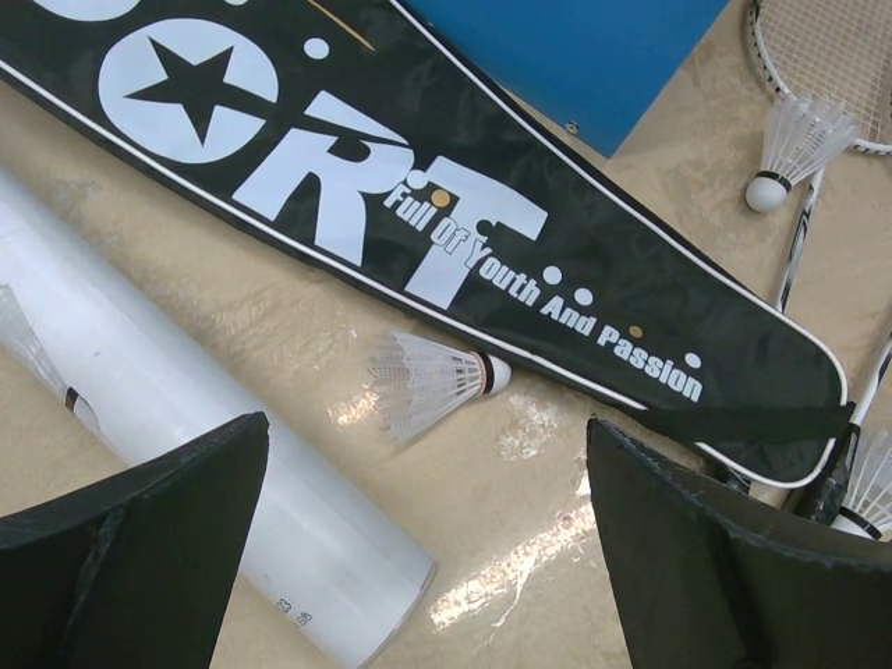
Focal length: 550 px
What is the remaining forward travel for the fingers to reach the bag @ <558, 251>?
19.5 centimeters
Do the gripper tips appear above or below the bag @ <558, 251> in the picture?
below
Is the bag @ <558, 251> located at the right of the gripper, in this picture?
yes
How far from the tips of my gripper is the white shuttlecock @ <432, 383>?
13.5 centimeters
